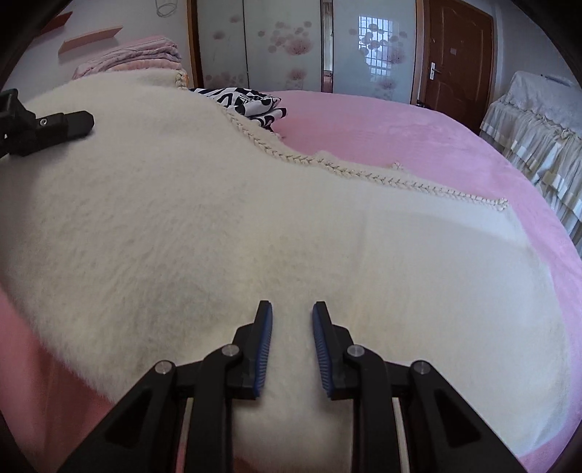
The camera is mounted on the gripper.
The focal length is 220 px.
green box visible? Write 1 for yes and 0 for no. 0
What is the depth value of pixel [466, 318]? 4.6 inches
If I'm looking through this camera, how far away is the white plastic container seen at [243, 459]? Not in view
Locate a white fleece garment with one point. [254, 218]
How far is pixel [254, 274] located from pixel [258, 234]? 1.3 inches
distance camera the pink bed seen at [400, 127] 20.1 inches
